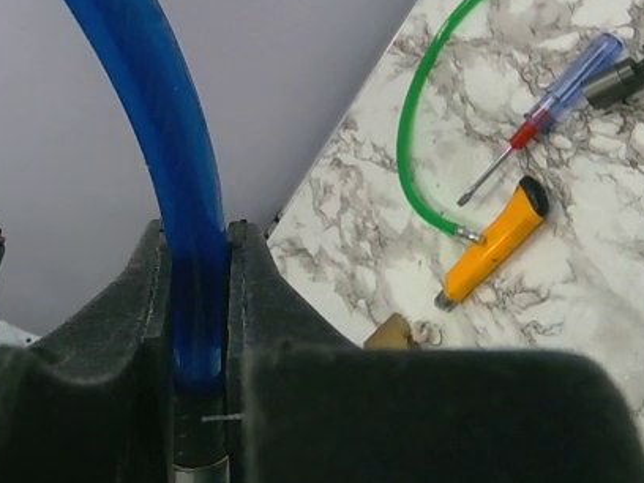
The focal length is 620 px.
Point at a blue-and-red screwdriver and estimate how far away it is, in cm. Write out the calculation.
Location: (562, 95)
Endpoints: (458, 204), (618, 38)
Span in the image = √((618 - 458)² + (204 - 38)²) = 231 px
True span ≈ 19.7 cm
Distance from the camera = focal length · true span / span in the image = 620 · 19.7 / 231 = 52.9 cm
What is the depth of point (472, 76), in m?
0.656
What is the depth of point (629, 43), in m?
0.513
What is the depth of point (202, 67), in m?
0.809
